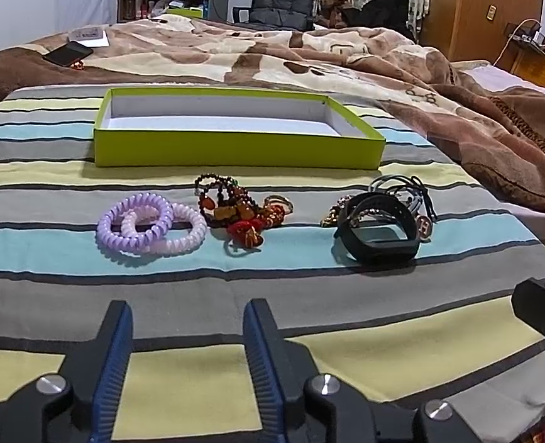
What is the distance between the camera and the striped cloth at (x=3, y=282)? Give it in cm. About 17.5 centimeters
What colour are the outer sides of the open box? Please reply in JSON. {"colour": "lime green"}
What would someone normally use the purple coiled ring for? Tying back hair
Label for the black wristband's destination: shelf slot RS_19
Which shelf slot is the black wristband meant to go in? The black wristband should go in shelf slot RS_19.
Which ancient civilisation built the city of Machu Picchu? Machu Picchu was built by the Inca civilisation.
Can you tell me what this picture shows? A gripper reaches over a striped cloth where coiled bands, beaded jewellery and a black wristband lie in front of an open tray, with a patterned blanket behind.
Please verify whether the lens is less than 200 centimeters from the phone at (x=69, y=54). Return a boolean. True
